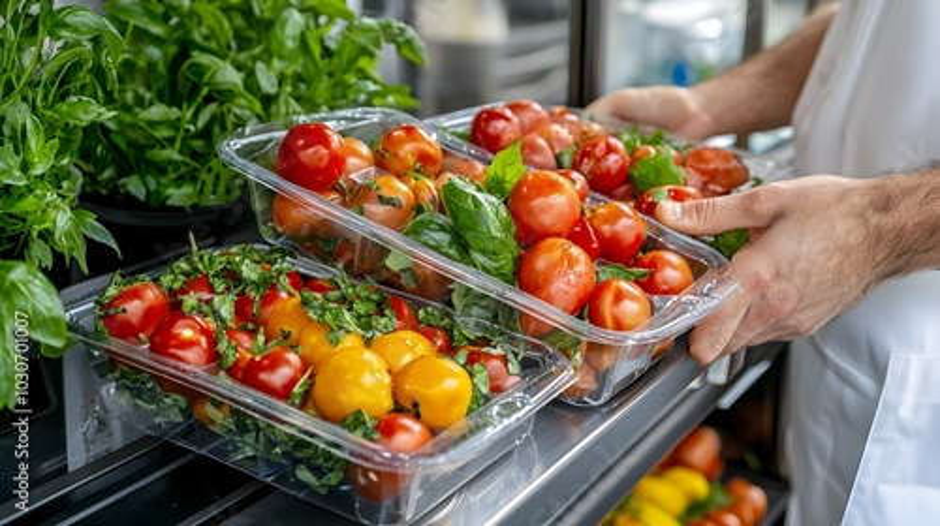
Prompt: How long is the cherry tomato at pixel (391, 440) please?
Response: The longest measurement of the cherry tomato at pixel (391, 440) is around 4.2 centimetres.

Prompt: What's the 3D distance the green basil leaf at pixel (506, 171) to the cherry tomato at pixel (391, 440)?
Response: The cherry tomato at pixel (391, 440) lies at a distance from the green basil leaf at pixel (506, 171) of about 20.5 centimetres.

